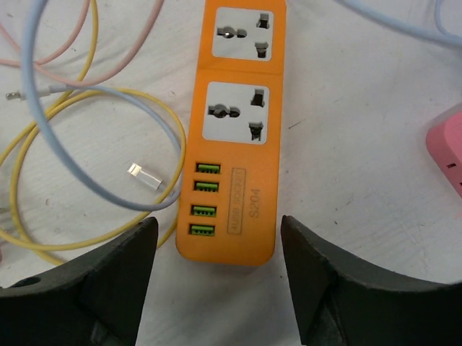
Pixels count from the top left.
> Under 0.06 m from my fingertips to the pink plug? Return a boolean.
False
> how far to the orange power strip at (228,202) from the fingertips
Reply in plain English.
Something like 0.015 m.
